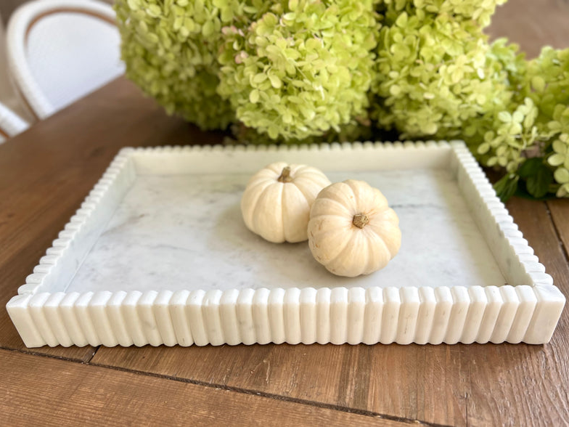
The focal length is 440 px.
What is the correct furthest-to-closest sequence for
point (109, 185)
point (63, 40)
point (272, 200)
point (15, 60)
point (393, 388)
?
point (63, 40) → point (15, 60) → point (109, 185) → point (272, 200) → point (393, 388)

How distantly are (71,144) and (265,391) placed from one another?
2.72ft

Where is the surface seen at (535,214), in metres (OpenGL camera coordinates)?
(0.43, 0.00, -0.75)

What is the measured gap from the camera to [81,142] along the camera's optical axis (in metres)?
1.06

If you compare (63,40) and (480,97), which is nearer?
(480,97)

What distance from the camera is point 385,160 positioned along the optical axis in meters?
0.83

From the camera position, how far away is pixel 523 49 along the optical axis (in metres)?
1.45

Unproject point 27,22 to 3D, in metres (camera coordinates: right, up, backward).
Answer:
(-0.79, 0.59, -1.37)

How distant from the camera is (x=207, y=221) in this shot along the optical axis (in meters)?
0.73

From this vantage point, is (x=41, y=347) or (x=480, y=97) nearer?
(x=41, y=347)

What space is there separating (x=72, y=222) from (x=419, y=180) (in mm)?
587

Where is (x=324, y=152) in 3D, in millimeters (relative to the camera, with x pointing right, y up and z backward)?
(75, 113, -825)

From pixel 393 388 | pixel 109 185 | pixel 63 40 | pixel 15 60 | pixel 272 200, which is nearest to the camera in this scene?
pixel 393 388

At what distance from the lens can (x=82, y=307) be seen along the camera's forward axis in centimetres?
52

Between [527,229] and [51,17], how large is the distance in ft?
5.09

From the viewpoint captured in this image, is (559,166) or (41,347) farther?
(559,166)

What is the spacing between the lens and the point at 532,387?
1.57 feet

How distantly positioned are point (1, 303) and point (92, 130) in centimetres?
60

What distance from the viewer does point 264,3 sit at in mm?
696

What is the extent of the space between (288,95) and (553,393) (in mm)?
520

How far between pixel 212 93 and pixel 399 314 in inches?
24.4

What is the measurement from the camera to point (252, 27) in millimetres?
670

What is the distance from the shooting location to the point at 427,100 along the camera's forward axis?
30.6 inches
